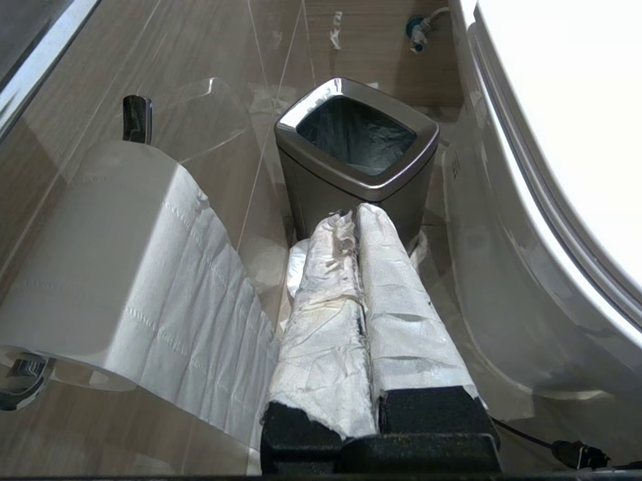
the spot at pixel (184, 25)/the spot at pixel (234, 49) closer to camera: the spot at pixel (184, 25)
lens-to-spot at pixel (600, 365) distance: 405 mm
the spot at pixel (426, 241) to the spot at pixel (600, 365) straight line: 543 mm
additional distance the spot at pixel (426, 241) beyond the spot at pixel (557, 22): 403 mm
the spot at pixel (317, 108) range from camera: 721 mm
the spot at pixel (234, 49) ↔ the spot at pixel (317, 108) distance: 226 mm
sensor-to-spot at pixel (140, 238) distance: 183 mm
